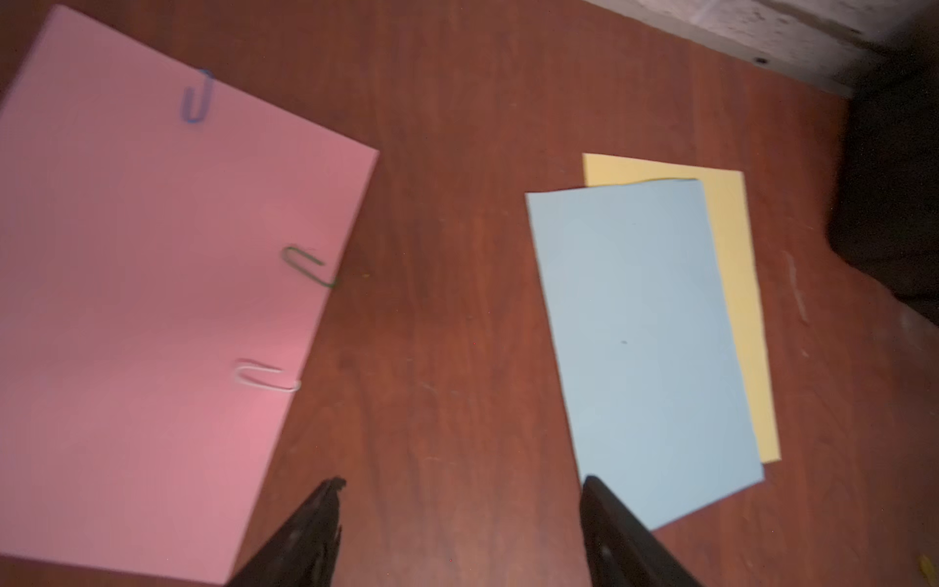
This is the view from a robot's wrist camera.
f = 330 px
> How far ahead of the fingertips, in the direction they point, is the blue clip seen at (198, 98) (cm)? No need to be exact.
14 cm.
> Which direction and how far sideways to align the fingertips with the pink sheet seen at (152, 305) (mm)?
Around 149 mm left.
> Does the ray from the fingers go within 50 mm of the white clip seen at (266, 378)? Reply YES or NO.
NO
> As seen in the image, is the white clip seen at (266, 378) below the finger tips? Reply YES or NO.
NO.
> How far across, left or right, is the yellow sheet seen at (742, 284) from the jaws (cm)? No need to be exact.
Maybe 22 cm right.
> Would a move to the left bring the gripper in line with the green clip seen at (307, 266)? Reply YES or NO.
YES
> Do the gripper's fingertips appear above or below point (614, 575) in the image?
In the image, the gripper's fingertips are above point (614, 575).
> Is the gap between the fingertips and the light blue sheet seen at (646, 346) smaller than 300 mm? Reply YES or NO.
YES
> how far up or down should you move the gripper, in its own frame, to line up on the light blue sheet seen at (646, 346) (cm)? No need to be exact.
Shift 4 cm down.
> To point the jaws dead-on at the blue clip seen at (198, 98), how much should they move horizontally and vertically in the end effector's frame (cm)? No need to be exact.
It's 14 cm left and 10 cm up.
